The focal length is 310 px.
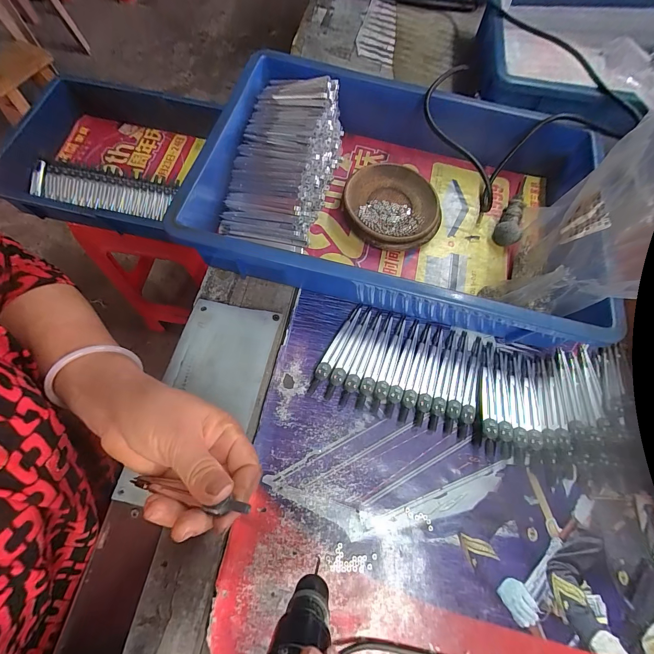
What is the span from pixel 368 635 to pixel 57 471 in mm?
268

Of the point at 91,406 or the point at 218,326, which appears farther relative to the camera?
the point at 218,326

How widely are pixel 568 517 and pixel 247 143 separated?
1.657 feet

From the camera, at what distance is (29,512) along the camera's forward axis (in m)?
0.197

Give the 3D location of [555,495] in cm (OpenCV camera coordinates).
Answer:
(21.7, 16.0, 29.5)

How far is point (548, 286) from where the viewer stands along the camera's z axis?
299mm

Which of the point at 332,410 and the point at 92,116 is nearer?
the point at 332,410

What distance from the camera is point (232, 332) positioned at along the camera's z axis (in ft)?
1.084

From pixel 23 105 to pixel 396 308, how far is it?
1456 millimetres

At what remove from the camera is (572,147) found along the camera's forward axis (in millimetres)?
385

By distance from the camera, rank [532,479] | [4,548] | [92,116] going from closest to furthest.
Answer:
1. [4,548]
2. [532,479]
3. [92,116]

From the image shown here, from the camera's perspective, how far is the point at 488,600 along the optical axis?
26.6 centimetres

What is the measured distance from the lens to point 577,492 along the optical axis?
296 mm

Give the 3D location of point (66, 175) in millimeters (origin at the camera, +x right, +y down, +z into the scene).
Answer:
(-469, -272, 559)

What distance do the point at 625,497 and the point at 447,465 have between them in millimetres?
169

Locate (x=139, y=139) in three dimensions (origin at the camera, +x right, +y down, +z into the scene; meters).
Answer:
(-0.377, -0.378, 0.626)

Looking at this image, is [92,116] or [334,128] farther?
[92,116]

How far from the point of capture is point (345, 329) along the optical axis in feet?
1.124

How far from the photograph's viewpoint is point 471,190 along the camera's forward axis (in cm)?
41.8

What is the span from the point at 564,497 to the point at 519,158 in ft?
1.323

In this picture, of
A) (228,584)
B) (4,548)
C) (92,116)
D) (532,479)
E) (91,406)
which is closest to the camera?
(4,548)

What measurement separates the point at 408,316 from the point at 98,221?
526 mm

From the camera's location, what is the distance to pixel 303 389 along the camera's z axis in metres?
0.319
